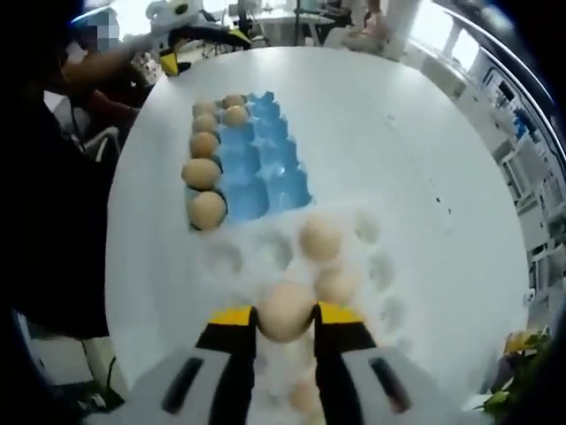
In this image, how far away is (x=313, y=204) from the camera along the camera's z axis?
0.647 ft

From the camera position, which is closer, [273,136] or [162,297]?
[162,297]

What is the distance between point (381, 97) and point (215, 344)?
52.8 cm

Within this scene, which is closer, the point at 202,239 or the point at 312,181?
the point at 202,239

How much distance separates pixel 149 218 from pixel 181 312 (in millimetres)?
137

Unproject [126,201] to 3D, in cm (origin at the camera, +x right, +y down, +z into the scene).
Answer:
(-26.4, -2.8, 22.3)

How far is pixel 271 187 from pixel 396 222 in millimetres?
174

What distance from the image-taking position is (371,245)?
7.26 inches

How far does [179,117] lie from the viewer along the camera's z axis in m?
0.295

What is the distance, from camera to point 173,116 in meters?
0.298

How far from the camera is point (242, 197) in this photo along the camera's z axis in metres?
0.204

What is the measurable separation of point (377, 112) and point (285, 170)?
0.896 feet

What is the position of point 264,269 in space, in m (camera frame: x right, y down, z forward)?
(-0.020, 0.049, 0.172)

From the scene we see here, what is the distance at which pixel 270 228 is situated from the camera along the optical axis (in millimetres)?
184

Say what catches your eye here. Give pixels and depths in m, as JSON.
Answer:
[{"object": "tan egg", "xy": [285, 310], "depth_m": 0.097}, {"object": "white tray", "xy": [221, 258], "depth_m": 0.174}, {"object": "blue egg tray", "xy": [265, 164], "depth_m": 0.214}]

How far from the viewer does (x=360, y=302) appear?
0.158 m

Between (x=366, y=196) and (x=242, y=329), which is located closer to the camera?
(x=242, y=329)

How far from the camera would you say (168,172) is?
0.794 ft
